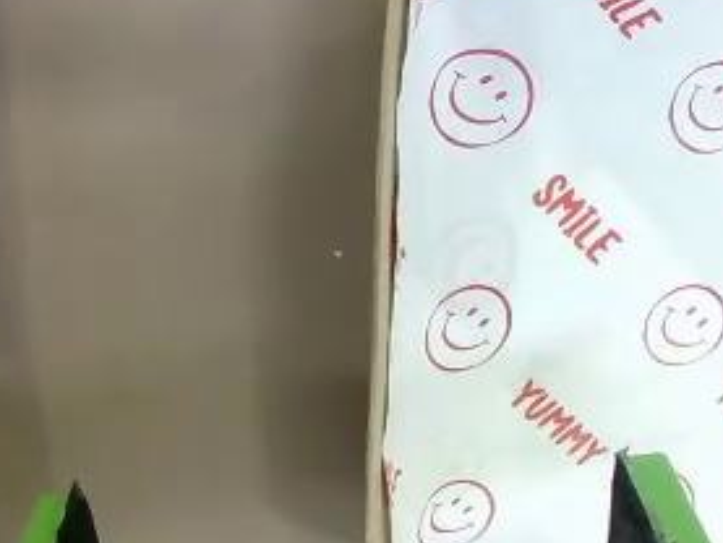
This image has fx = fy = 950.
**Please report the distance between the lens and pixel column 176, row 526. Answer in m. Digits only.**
0.194

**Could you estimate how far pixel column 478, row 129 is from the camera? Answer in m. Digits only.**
0.165

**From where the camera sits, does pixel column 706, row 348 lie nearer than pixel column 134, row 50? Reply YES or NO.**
NO

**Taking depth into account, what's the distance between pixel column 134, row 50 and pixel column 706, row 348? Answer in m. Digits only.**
0.127

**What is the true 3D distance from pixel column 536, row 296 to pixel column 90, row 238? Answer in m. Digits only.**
0.085

